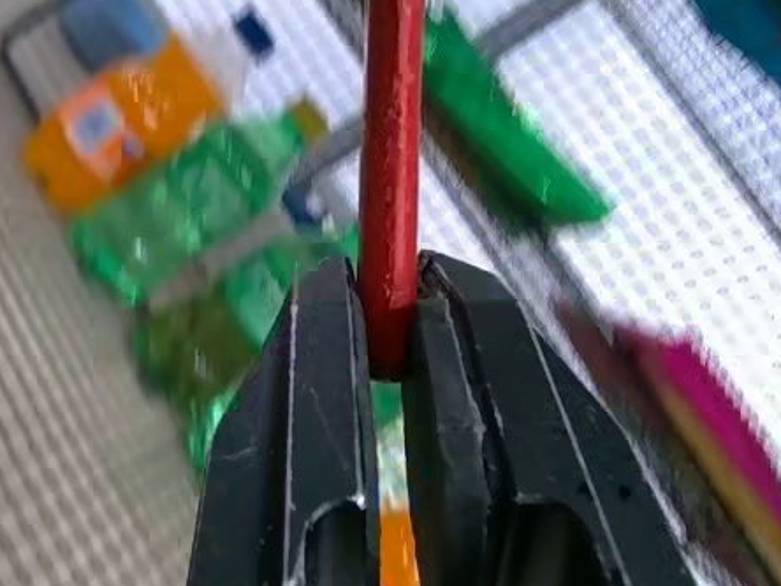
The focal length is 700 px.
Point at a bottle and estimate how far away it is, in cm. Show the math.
Pixel: (145, 108)
Edges: (36, 179), (264, 29)
Span in pixels = √((264 − 36)² + (179 − 29)²) = 273 px
True span ≈ 16.6 cm
Distance = focal length × true span / span in pixels = 700 × 16.6 / 273 = 42.6 cm
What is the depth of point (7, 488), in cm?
25.5
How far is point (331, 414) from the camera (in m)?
0.066
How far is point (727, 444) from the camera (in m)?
0.200
